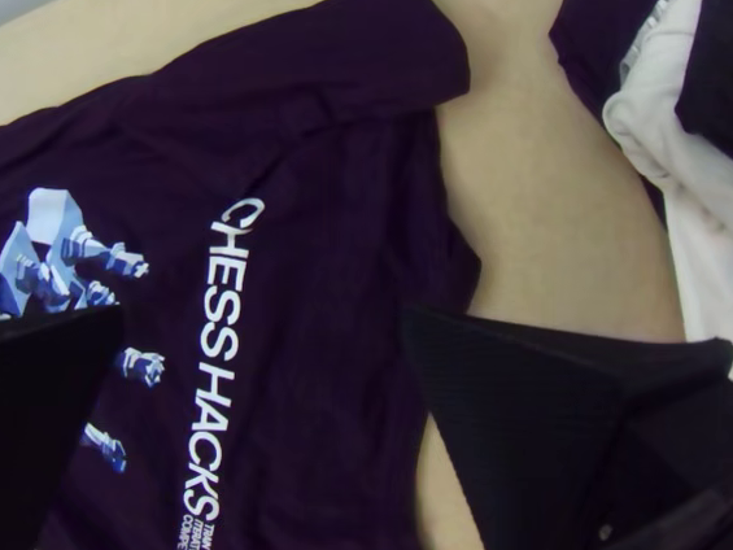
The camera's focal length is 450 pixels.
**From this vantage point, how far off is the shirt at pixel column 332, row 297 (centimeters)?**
25.5 cm.

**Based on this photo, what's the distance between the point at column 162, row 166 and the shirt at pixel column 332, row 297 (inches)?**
5.7 in.

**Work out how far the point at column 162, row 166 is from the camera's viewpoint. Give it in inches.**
10.6 in.

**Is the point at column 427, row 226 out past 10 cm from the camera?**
Yep.

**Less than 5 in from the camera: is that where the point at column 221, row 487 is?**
Nope.

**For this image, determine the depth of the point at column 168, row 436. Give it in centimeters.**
25.9 cm.

